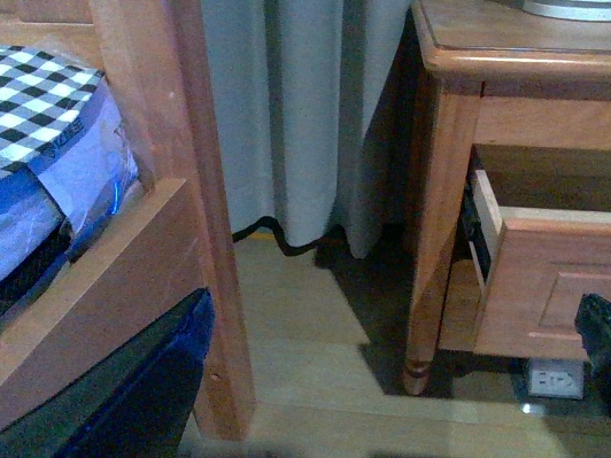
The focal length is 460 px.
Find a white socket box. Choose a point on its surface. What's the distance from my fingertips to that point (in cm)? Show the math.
Where the fingertips would meet: at (392, 309), depth: about 10.2 cm
White socket box: at (554, 379), depth: about 65.2 cm
Ahead = object depth - fingertip depth = 65.2 - 10.2 = 55.0 cm
Right of the fingertips: about 28.0 cm
Down from the fingertips: about 21.7 cm
Straight-line distance = sqrt(ahead^2 + right^2 + down^2) = sqrt(55.0^2 + 28.0^2 + 21.7^2) = 65.4 cm
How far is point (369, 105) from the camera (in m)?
0.733
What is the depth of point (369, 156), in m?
0.781
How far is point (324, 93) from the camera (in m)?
0.748
